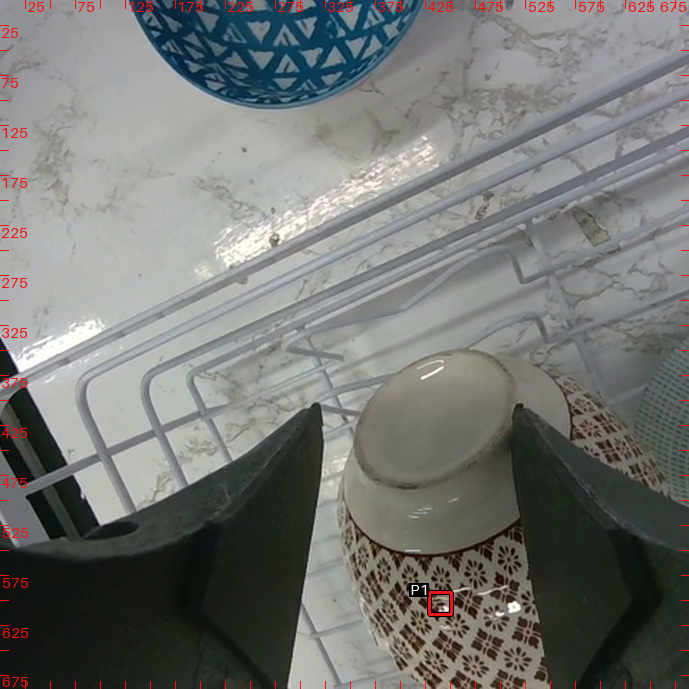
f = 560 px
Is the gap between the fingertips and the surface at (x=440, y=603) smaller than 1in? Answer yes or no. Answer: No
